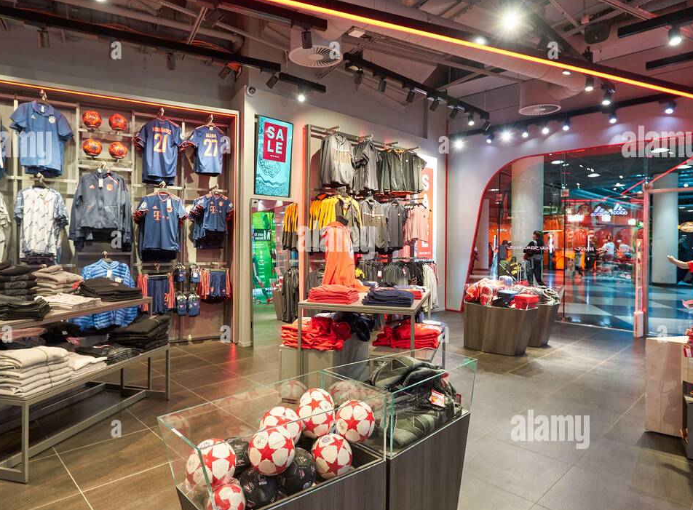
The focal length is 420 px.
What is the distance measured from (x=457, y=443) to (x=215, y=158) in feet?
16.6

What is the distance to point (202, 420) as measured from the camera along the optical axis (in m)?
1.32

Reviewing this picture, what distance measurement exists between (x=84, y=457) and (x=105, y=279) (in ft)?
4.67

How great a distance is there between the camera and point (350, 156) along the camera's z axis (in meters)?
6.42

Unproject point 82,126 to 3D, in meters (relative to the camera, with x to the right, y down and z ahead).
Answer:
(-3.25, -1.58, 5.19)

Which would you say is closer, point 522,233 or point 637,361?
point 637,361

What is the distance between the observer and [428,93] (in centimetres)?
722

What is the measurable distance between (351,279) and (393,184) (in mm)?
3525

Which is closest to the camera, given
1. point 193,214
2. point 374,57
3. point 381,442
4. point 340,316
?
point 381,442

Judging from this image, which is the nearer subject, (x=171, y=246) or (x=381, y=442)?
(x=381, y=442)

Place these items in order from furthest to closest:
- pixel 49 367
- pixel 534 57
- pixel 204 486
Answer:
1. pixel 534 57
2. pixel 49 367
3. pixel 204 486

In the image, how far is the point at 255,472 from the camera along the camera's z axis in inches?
45.9

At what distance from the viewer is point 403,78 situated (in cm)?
666

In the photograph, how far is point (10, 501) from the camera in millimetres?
2102

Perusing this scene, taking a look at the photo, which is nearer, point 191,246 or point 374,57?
point 191,246

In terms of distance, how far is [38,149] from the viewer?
4.63 m

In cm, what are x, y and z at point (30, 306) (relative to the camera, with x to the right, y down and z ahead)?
(-196, 32, 255)

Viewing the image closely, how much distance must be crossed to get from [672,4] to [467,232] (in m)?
4.61

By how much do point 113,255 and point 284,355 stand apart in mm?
3056

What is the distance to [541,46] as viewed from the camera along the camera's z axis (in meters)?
5.50

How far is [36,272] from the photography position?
10.3 feet

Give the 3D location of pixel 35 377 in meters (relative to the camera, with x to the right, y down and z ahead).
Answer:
(-1.85, 0.73, 2.43)

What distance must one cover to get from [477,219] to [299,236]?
4433 millimetres
